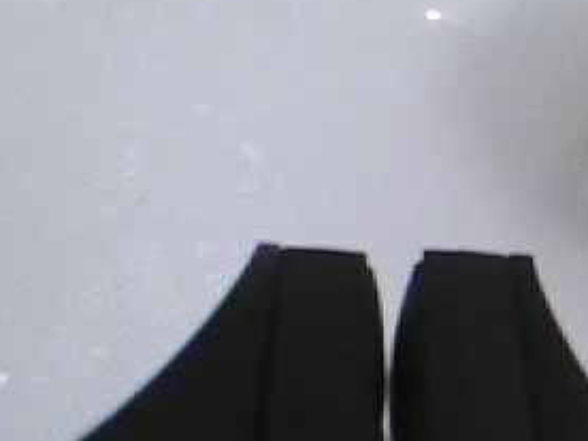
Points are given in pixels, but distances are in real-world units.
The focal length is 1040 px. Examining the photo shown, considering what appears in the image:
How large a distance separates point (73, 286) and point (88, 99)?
11.5cm

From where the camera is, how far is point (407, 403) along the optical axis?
9.2 cm

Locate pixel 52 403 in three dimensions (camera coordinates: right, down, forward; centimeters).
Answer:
(-8.6, 6.5, 39.9)

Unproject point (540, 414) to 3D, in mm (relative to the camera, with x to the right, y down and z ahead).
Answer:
(20, 16, 87)

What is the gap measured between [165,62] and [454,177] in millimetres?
163

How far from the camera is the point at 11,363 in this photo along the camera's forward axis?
0.412 meters

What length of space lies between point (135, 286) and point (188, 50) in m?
0.154

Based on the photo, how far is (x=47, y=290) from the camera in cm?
43.4

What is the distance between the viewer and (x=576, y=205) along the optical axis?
457 mm

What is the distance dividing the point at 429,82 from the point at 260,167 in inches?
3.99

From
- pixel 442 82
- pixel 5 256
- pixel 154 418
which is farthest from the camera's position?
pixel 442 82

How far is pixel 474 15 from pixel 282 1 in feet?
0.347

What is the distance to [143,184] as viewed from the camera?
1.553 feet

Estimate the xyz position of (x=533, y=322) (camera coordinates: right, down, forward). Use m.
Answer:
(0.023, 0.010, 0.100)

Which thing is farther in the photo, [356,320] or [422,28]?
[422,28]

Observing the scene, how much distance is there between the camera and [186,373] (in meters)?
0.089

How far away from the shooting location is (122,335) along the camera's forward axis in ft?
1.373

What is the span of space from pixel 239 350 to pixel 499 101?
0.432 m

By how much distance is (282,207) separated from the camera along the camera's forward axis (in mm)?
461

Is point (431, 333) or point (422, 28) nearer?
point (431, 333)

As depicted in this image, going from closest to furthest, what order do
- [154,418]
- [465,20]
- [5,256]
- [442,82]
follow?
[154,418]
[5,256]
[442,82]
[465,20]

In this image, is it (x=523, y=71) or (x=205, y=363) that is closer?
(x=205, y=363)

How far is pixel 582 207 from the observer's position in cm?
45.5
